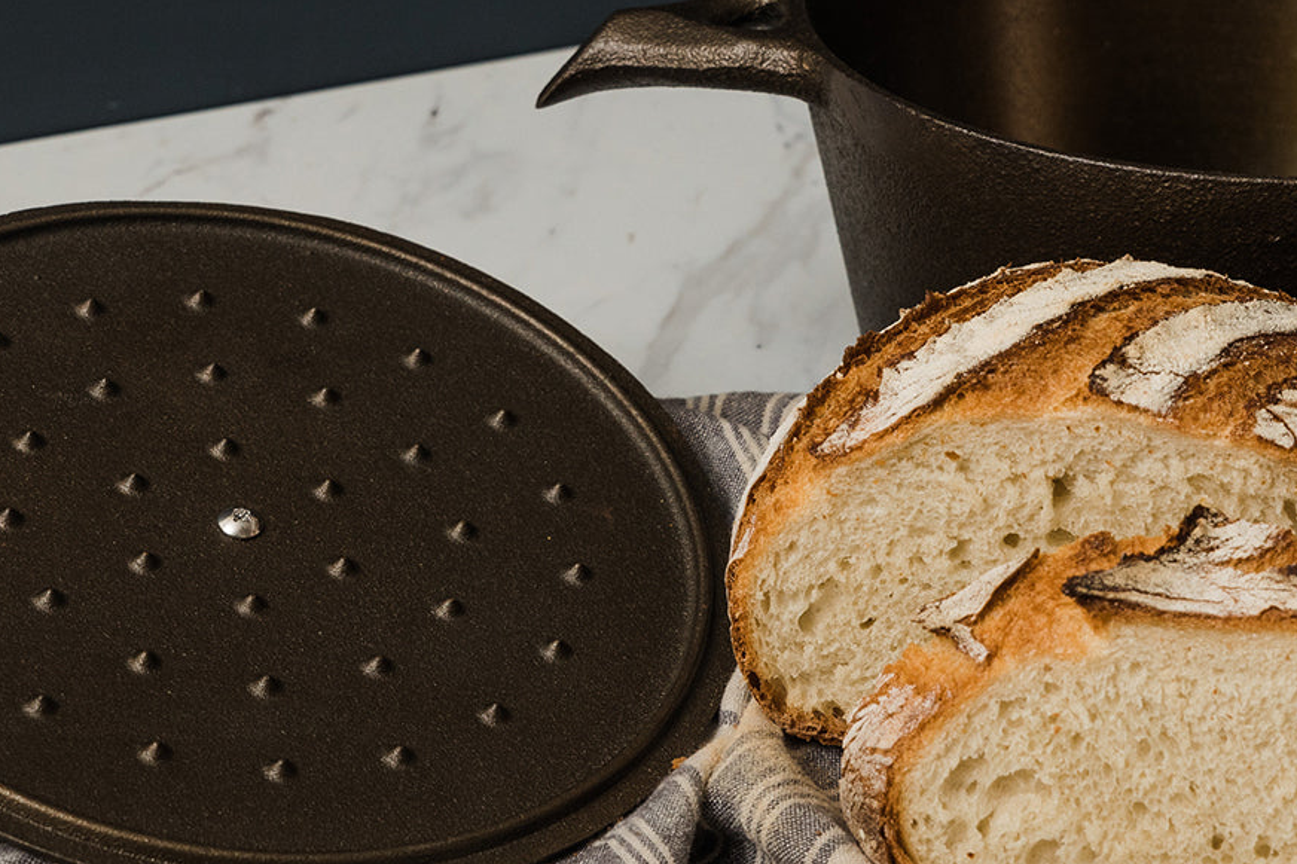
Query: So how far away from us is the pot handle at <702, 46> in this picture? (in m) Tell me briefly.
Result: Roughly 0.828 m.
